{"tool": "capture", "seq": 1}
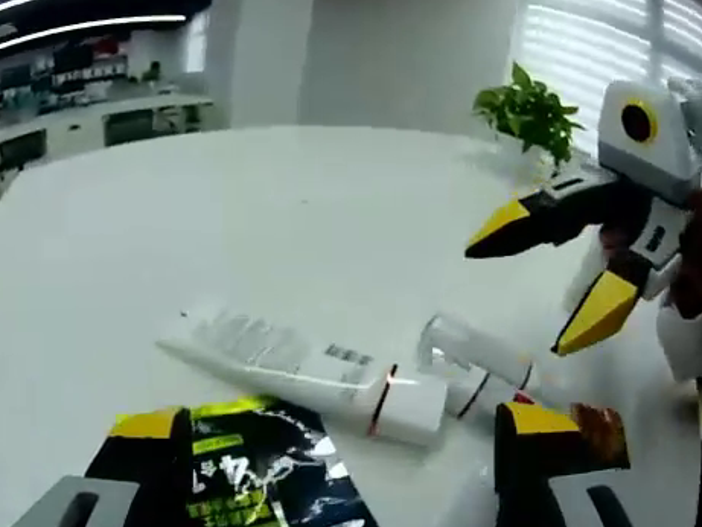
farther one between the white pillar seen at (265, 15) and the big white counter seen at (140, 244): The white pillar.
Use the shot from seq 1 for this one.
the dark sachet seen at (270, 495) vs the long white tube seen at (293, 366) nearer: The dark sachet.
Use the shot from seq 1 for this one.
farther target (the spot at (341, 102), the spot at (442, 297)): The spot at (341, 102).
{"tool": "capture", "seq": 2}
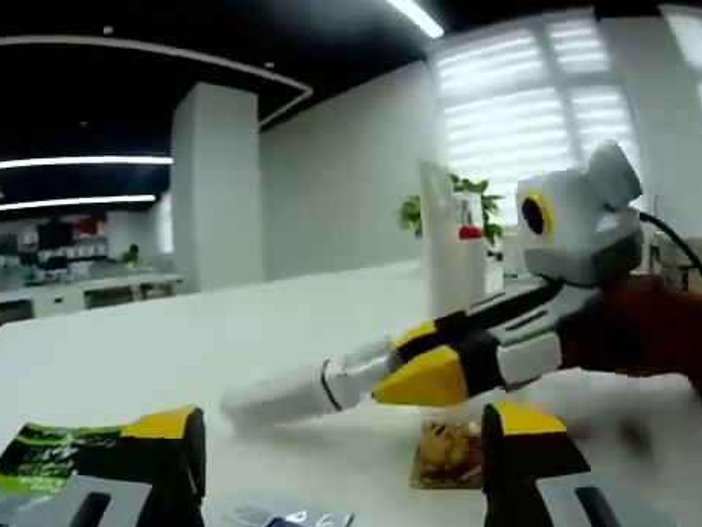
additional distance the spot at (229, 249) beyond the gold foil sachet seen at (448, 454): 258.1 centimeters.
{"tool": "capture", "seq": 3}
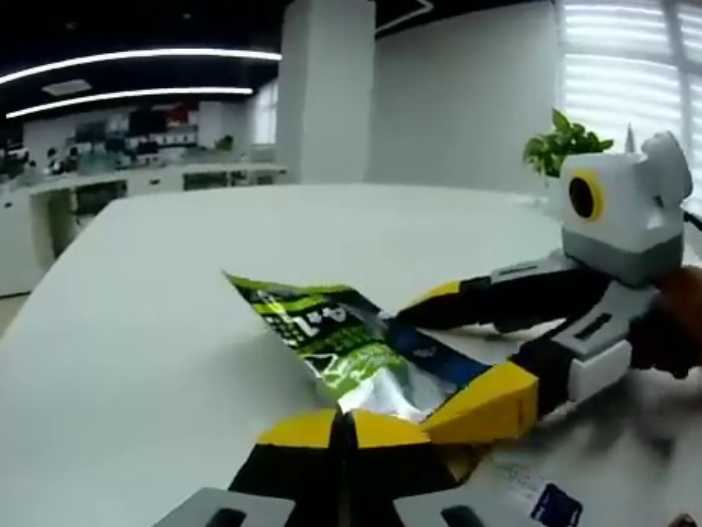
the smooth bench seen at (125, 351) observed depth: 15.6 centimeters.
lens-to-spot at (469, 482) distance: 10.0 centimeters.
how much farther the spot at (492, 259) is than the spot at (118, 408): 26.8 centimeters.
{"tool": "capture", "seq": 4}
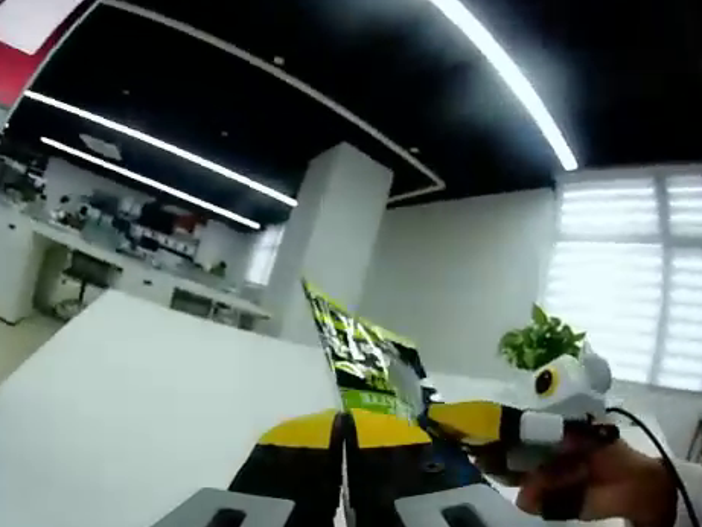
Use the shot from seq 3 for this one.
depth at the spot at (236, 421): 12.3 centimeters.
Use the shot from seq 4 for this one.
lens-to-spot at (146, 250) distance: 420.6 centimeters.
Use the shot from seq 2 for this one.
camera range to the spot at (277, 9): 187.1 centimeters.
